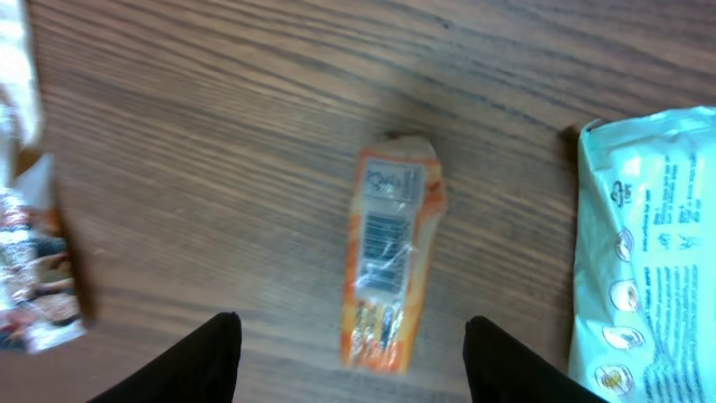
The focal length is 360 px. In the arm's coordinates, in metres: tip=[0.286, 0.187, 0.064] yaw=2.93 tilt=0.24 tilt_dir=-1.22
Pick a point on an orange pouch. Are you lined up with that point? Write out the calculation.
Orange pouch: pixel (398, 203)
Going straight down, the gripper lands at: (363, 297)
Gap right in the picture ~ 0.011 m
Gap up in the picture ~ 0.031 m
Picture right, in the arm's axes = (cos(yaw), sin(yaw)) = (cos(2.93), sin(2.93)) = (-0.978, 0.210)
Picture up, in the arm's axes = (-sin(yaw), cos(yaw)) = (-0.210, -0.978)
Move = gap right * picture right + gap up * picture up = 0.011 * (-0.978, 0.210) + 0.031 * (-0.210, -0.978) = (-0.017, -0.028) m
Target = tip + move = (0.286, 0.187) + (-0.017, -0.028) = (0.269, 0.159) m
Distance to move = sqrt((-0.017)**2 + (-0.028)**2) = 0.033 m
Lined up (within 0.02 m)? 0.033 >= 0.02, so no
